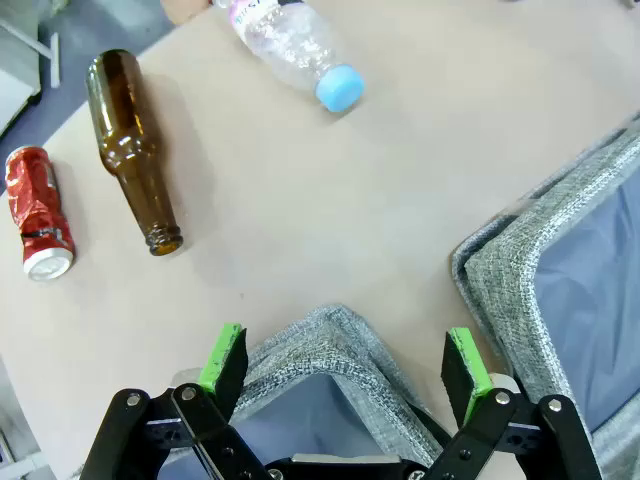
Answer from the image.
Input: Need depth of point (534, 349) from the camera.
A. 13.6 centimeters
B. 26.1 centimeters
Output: A.
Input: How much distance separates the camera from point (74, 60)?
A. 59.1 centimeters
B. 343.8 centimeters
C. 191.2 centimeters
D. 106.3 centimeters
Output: D.
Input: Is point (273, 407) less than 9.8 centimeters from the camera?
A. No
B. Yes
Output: A.
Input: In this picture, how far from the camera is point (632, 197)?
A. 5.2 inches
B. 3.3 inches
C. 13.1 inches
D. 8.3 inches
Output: D.
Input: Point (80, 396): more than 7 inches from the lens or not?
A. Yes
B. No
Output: A.
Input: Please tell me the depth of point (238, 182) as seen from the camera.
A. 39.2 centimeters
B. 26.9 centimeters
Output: B.
